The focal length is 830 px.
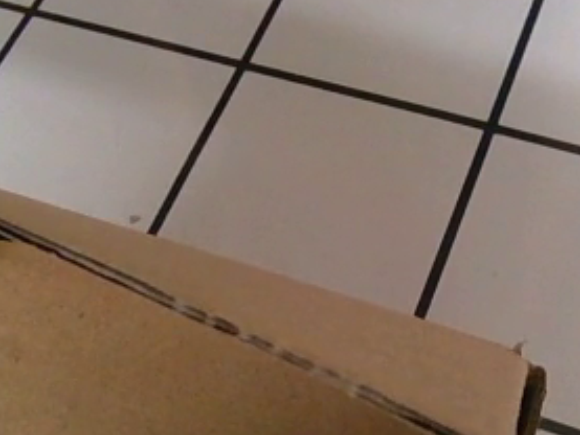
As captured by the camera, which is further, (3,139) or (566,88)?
(3,139)

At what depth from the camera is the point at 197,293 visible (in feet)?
0.355

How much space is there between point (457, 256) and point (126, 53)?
160 mm

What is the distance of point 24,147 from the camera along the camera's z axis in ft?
1.069

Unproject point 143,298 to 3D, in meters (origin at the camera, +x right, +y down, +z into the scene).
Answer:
(-0.019, 0.011, 0.108)

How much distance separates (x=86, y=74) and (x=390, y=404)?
275 millimetres

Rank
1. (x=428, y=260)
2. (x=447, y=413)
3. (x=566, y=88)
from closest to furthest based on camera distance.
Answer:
1. (x=447, y=413)
2. (x=428, y=260)
3. (x=566, y=88)

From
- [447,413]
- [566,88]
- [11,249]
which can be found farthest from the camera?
[566,88]

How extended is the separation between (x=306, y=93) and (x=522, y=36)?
0.085 metres

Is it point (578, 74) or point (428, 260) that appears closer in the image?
point (428, 260)

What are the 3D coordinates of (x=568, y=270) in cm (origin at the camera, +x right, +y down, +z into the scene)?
(9.2, 1.8, 26.8)

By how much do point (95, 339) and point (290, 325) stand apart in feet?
0.082

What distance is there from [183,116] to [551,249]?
146 mm

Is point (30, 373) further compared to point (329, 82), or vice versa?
point (329, 82)

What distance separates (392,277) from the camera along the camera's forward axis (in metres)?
0.276

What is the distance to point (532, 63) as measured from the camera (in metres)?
0.312

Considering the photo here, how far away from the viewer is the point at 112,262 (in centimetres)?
11.2

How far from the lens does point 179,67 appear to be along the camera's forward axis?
0.335m

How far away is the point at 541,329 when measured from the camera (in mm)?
259

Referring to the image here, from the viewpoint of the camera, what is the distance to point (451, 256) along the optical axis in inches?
10.90

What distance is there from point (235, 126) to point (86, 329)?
215 millimetres

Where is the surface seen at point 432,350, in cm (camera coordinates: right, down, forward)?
(1.8, 1.6, 10.1)

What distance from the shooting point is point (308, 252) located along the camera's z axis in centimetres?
28.5
